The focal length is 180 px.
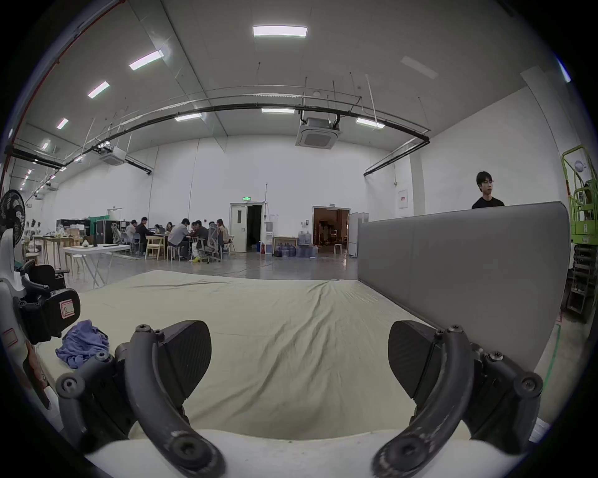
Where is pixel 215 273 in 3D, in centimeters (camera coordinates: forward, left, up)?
(345.6, 178.5, -73.5)

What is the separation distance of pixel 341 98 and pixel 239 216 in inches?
232.19

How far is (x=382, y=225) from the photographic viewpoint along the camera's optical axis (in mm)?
1086

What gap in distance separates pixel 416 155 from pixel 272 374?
9297mm

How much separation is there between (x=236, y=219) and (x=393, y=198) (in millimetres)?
7395

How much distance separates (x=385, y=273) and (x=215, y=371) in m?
1.041

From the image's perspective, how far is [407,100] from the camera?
146.86 inches

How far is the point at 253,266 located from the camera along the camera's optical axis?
457.2cm

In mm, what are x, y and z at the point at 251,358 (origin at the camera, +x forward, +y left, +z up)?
(465, 150, -375)

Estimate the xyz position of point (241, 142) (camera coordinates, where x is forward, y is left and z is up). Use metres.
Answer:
(6.908, 2.553, 4.322)

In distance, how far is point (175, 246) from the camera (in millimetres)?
4130

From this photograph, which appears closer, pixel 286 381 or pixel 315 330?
pixel 286 381

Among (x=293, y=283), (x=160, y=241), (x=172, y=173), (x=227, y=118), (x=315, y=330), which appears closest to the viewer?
(x=315, y=330)

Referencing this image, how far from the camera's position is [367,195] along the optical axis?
24.934ft

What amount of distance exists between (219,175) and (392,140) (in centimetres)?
791.2

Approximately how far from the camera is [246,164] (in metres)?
6.980

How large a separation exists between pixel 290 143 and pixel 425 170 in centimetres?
630.6

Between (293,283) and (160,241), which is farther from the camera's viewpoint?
(160,241)

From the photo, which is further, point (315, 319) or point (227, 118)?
point (227, 118)

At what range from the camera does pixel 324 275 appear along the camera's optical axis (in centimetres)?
392.5

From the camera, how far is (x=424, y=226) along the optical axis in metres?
0.690

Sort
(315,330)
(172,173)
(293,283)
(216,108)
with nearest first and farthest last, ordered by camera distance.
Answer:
(315,330) → (293,283) → (216,108) → (172,173)

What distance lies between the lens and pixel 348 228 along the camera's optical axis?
7325 millimetres
